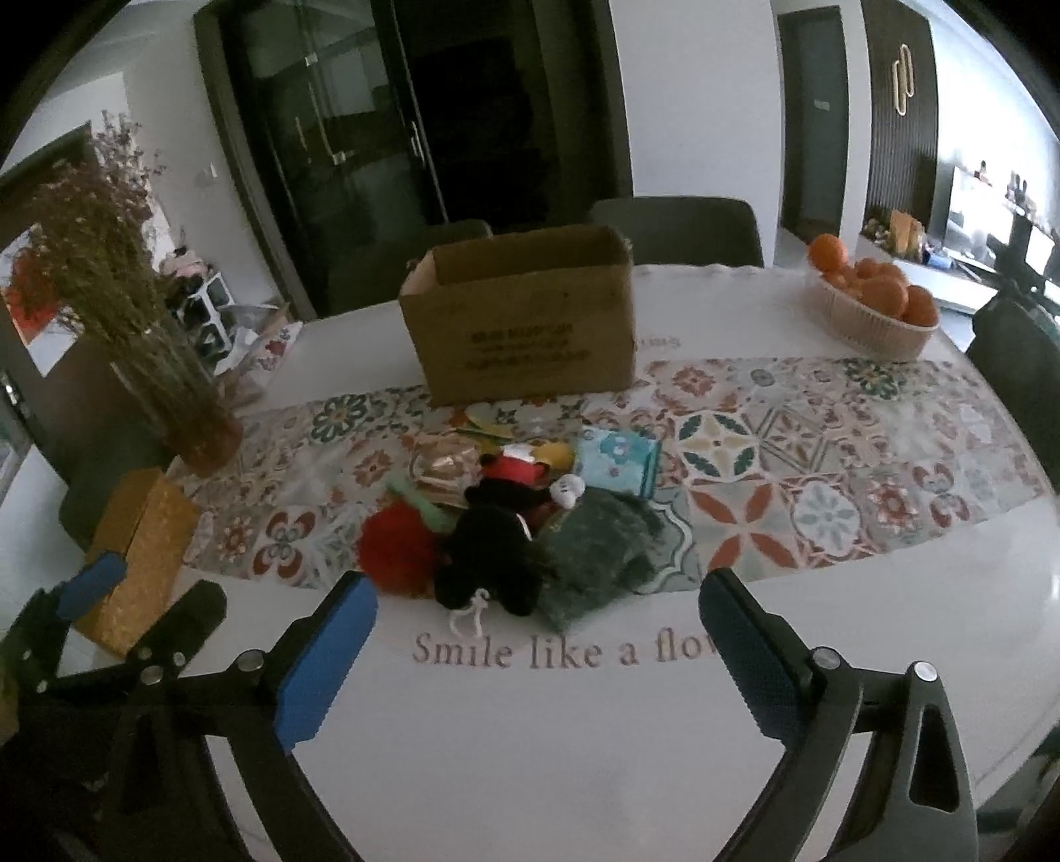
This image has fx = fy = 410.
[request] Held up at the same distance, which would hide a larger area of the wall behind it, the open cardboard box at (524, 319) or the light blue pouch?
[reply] the open cardboard box
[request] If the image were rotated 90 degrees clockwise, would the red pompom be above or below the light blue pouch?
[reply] above
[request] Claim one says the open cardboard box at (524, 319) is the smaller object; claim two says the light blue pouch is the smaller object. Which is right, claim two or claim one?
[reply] claim two
